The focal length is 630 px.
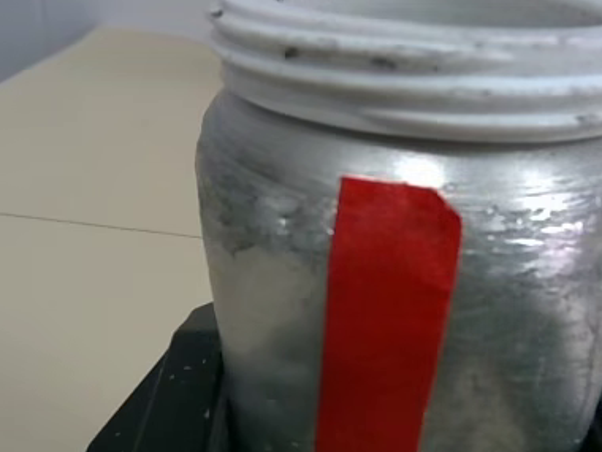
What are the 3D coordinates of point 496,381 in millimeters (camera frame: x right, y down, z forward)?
(18, 14, 55)

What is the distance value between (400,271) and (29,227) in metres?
0.29

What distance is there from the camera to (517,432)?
58mm

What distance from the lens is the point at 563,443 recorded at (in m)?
0.06

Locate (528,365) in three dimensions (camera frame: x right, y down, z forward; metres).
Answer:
(0.021, 0.013, 0.055)

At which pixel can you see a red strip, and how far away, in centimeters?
[376,417], 5.7 centimeters

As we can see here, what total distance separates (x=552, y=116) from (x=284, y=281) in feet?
0.09

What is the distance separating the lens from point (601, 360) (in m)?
0.06

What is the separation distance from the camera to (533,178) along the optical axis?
0.05 m

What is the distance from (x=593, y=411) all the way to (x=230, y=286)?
0.132 ft

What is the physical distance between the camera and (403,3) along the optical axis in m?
0.08

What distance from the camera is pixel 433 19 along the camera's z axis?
80 mm

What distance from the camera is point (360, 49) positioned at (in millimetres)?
53

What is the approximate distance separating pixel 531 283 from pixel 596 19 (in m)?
0.04

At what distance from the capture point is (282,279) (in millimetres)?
57
